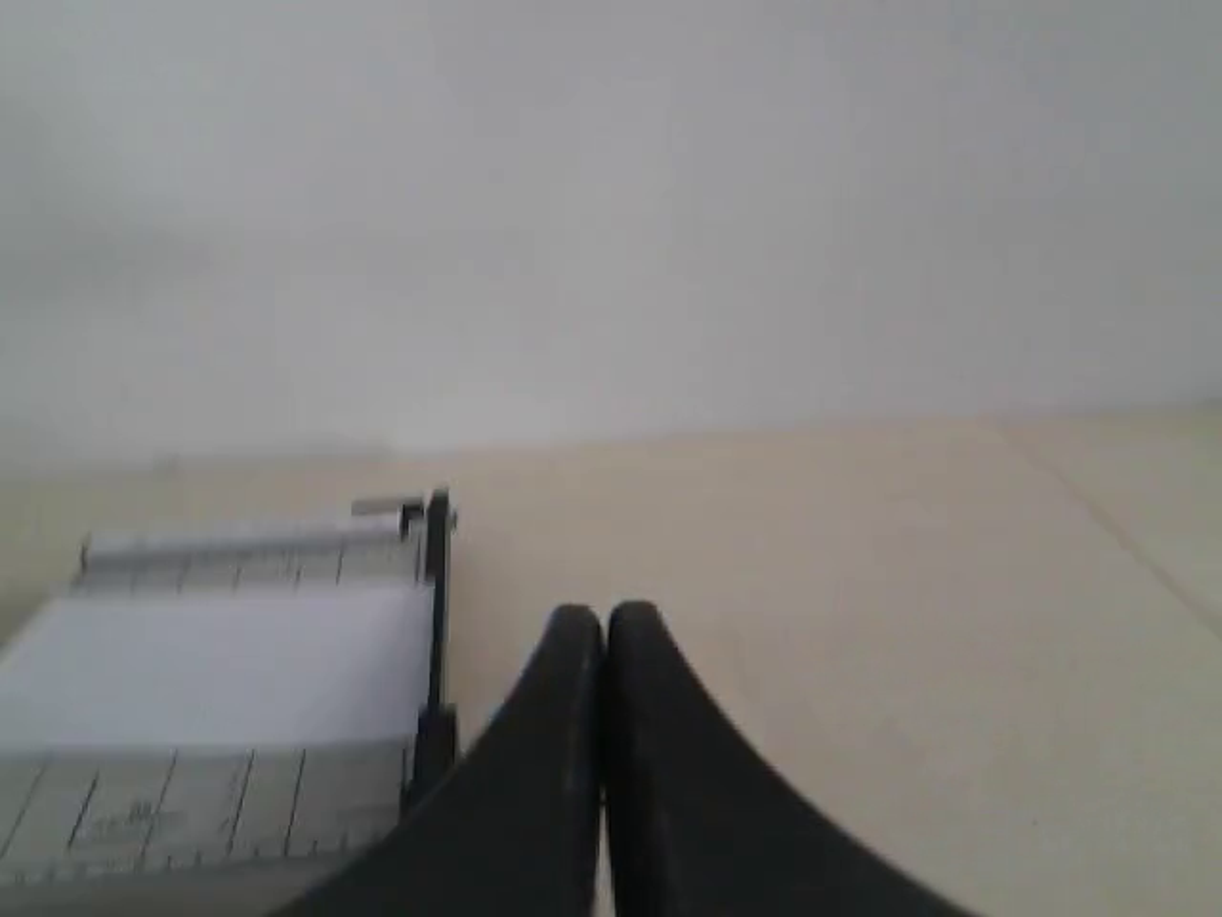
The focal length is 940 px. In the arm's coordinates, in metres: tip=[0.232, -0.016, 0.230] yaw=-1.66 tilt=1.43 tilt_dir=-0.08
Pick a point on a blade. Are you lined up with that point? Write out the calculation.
Blade: at (436, 612)
Spot straight below the gripper: below the image
Error right in the image ≈ -0.085 m
Error up in the image ≈ 0.262 m
Image right, in the arm's axes = (cos(yaw), sin(yaw)) = (cos(-1.66), sin(-1.66)) = (-0.089, -0.996)
Image up, in the arm's axes = (-sin(yaw), cos(yaw)) = (0.996, -0.089)
Move = error right × image right + error up × image up = -0.085 × (-0.089, -0.996) + 0.262 × (0.996, -0.089) = (0.269, 0.061) m
Target = tip + move = (0.232, -0.016) + (0.269, 0.061) = (0.501, 0.045) m
Distance to move = √(0.269² + 0.061²) = 0.276 m
Lined up (within 0.02 m)? 0.276 ≥ 0.02, so no
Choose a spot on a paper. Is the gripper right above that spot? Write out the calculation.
Paper: at (220, 669)
Spot straight below the gripper: below the image
Error right in the image ≈ -0.176 m
Error up in the image ≈ 0.230 m
Image right, in the arm's axes = (cos(yaw), sin(yaw)) = (cos(-1.66), sin(-1.66)) = (-0.089, -0.996)
Image up, in the arm's axes = (-sin(yaw), cos(yaw)) = (0.996, -0.089)
Move = error right × image right + error up × image up = -0.176 × (-0.089, -0.996) + 0.230 × (0.996, -0.089) = (0.245, 0.155) m
Target = tip + move = (0.232, -0.016) + (0.245, 0.155) = (0.477, 0.139) m
Distance to move = √(0.245² + 0.155²) = 0.290 m
Lined up (within 0.02 m)? 0.290 ≥ 0.02, so no
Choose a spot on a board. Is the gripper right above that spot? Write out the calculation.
Board: at (193, 805)
Spot straight below the gripper: below the image
Error right in the image ≈ -0.158 m
Error up in the image ≈ 0.155 m
Image right, in the arm's axes = (cos(yaw), sin(yaw)) = (cos(-1.66), sin(-1.66)) = (-0.089, -0.996)
Image up, in the arm's axes = (-sin(yaw), cos(yaw)) = (0.996, -0.089)
Move = error right × image right + error up × image up = -0.158 × (-0.089, -0.996) + 0.155 × (0.996, -0.089) = (0.168, 0.144) m
Target = tip + move = (0.232, -0.016) + (0.168, 0.144) = (0.400, 0.128) m
Distance to move = √(0.168² + 0.144²) = 0.221 m
Lined up (within 0.02 m)? 0.221 ≥ 0.02, so no
